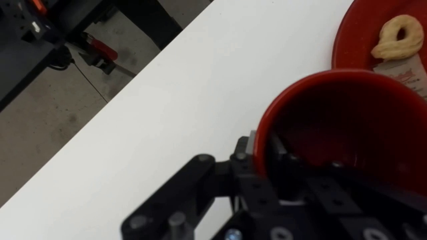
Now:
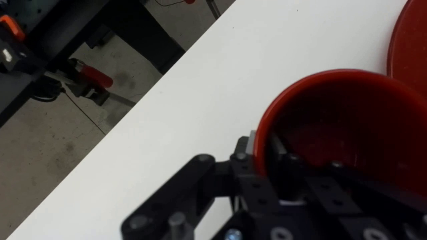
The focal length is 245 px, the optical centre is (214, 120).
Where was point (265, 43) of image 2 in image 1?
[245, 27]
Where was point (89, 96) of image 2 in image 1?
[99, 66]
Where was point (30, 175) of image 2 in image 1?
[34, 143]
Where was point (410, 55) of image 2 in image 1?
[350, 43]
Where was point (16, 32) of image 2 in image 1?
[39, 7]
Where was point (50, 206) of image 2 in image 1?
[66, 153]
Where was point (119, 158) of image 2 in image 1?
[123, 116]
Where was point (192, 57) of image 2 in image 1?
[186, 36]
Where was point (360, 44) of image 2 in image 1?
[318, 33]
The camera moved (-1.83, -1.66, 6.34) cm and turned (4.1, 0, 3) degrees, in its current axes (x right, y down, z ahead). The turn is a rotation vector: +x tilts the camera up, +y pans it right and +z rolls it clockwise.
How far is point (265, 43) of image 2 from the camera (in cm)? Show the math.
Match in image 1: (245, 27)
Lens distortion: small
With the camera's turn undone = (245, 27) rotated by (-4.1, 0, -3) degrees = (240, 45)
Parallax in x = 240 - 265 = -25 px
Pixels from centre = 240 - 214 = 26 px
Depth = (focal length * move right - pixels from centre * move ahead) / parallax = (245 * (-1.83) - 26 * 6.34) / (-25) = (-448.35 - 164.84) / (-25) = -613.19 / (-25) = 24.5 cm
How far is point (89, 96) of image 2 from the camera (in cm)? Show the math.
Match in image 1: (99, 66)
Lens distortion: small
With the camera's turn undone = (99, 66) rotated by (-4.1, 0, -3) degrees = (98, 90)
Parallax in x = 98 - 89 = 9 px, too small to triangulate
Estimated depth ~ 32.7 cm
